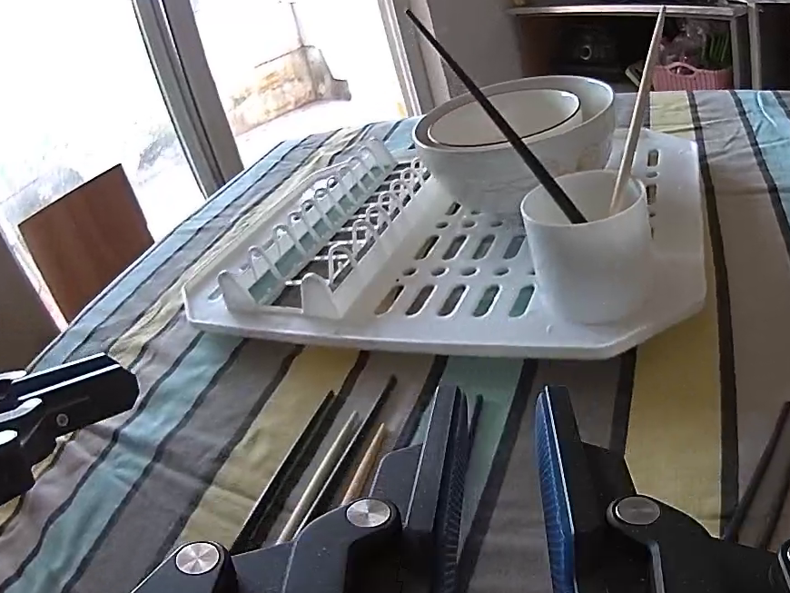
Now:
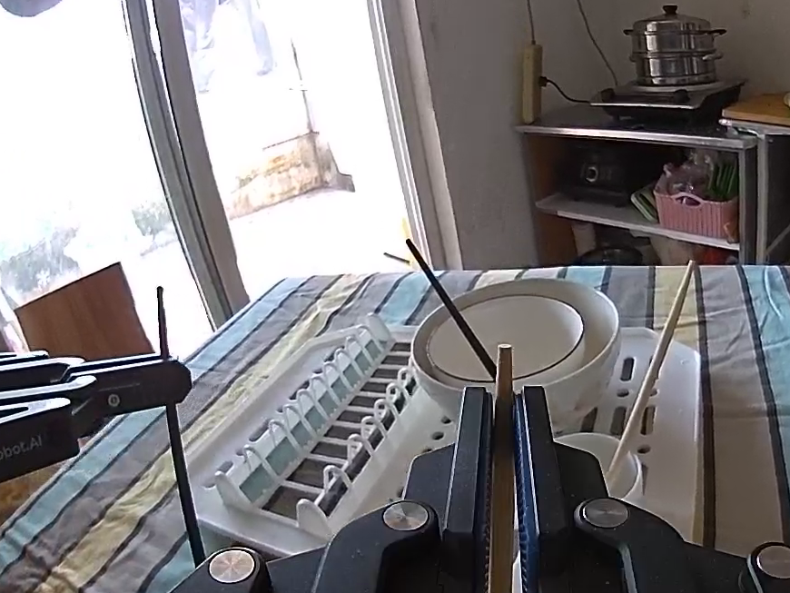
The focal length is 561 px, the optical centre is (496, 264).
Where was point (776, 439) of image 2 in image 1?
[780, 211]
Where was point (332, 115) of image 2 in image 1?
[323, 21]
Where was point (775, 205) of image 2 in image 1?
[768, 75]
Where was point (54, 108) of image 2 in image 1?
[48, 25]
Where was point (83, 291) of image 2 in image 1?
[84, 198]
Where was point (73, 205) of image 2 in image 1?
[71, 116]
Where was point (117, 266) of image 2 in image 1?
[118, 168]
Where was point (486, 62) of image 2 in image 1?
out of view
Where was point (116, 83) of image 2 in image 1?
out of view
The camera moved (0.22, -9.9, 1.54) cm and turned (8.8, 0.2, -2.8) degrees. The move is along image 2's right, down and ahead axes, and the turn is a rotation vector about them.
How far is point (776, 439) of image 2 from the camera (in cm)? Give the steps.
Match in image 1: (780, 211)
Lens distortion: too large to triangulate
Estimated depth ≈ 35.8 cm
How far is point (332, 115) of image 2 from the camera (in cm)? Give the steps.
Match in image 1: (323, 21)
Lens distortion: too large to triangulate
Estimated depth ≈ 328.7 cm
